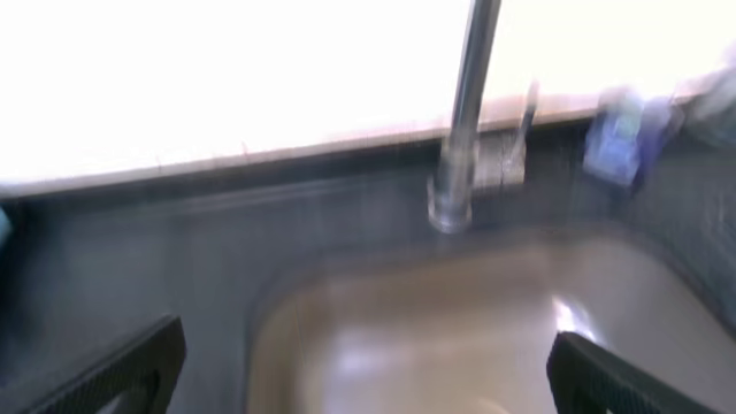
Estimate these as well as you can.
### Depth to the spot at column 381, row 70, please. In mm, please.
401 millimeters.

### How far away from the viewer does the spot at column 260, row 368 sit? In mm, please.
321 millimeters.

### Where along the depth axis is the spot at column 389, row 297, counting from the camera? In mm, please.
369 millimeters.

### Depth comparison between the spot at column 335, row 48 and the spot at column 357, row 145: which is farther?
The spot at column 357, row 145.

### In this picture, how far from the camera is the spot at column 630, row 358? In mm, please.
309 millimeters.

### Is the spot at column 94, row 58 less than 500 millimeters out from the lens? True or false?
True.

